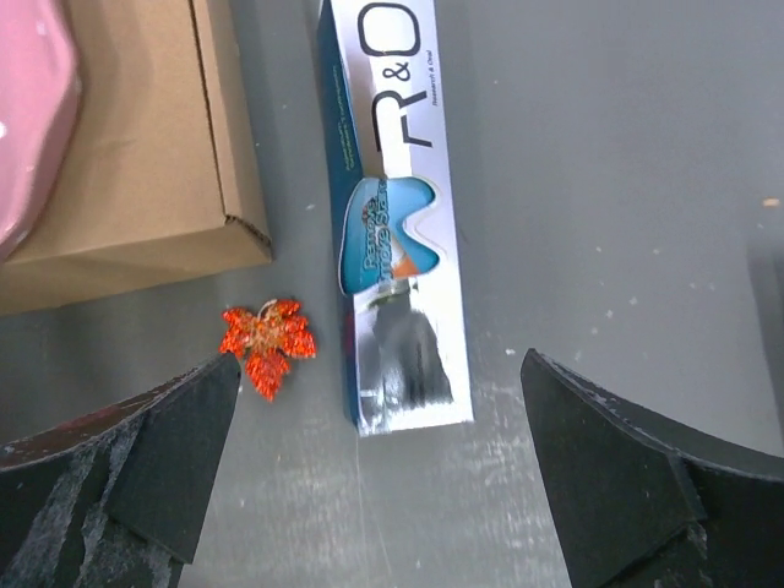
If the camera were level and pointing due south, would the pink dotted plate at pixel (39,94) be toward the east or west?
east
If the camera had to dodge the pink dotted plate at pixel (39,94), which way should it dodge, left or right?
right
